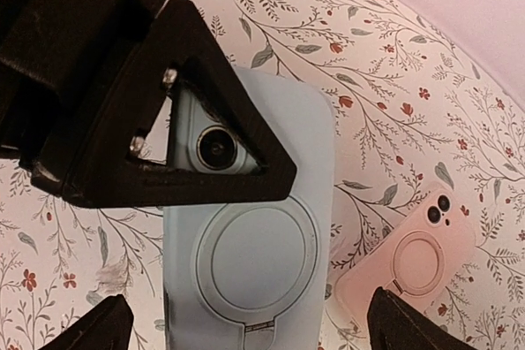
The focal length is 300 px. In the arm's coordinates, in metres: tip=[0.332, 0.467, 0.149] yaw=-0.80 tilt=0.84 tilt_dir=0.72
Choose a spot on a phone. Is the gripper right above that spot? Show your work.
Phone: at (416, 261)
Going straight down, the gripper lands at: (245, 309)
Offset right in the image ~ 0.152 m
Offset up in the image ~ 0.016 m
Image right, in the arm's axes = (cos(yaw), sin(yaw)) = (cos(-0.80), sin(-0.80)) = (0.697, -0.717)
Image up, in the arm's axes = (-sin(yaw), cos(yaw)) = (0.717, 0.697)
Move = offset right * image right + offset up * image up = 0.152 * (0.697, -0.717) + 0.016 * (0.717, 0.697) = (0.117, -0.098) m
Goal = tip + move = (0.332, 0.467) + (0.117, -0.098) = (0.449, 0.369) m
Length of the move = sqrt(0.117**2 + (-0.098)**2) = 0.153 m
Lined up (within 0.02 m)? 0.153 >= 0.02, so no
